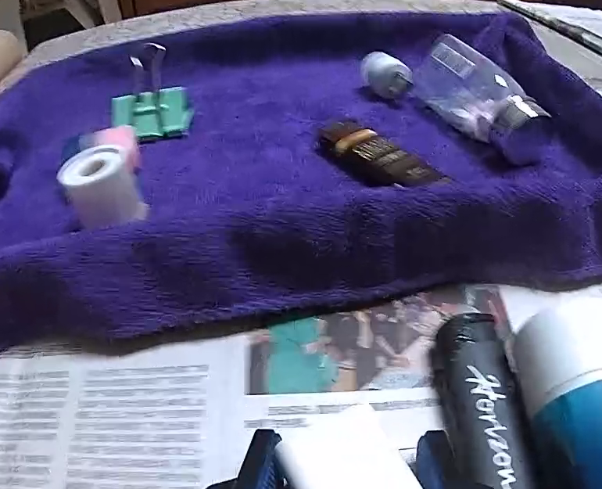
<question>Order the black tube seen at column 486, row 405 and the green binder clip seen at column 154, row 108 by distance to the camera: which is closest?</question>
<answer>The black tube</answer>
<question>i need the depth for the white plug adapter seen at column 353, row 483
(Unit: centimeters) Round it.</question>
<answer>9 centimeters</answer>
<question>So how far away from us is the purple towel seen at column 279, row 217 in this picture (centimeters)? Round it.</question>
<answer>14 centimeters</answer>
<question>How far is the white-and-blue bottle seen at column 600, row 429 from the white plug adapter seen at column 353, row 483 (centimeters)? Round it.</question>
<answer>6 centimeters</answer>
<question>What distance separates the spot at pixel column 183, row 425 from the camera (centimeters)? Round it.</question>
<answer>13 centimeters</answer>
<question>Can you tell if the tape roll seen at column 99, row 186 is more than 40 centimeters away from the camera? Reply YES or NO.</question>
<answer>NO</answer>
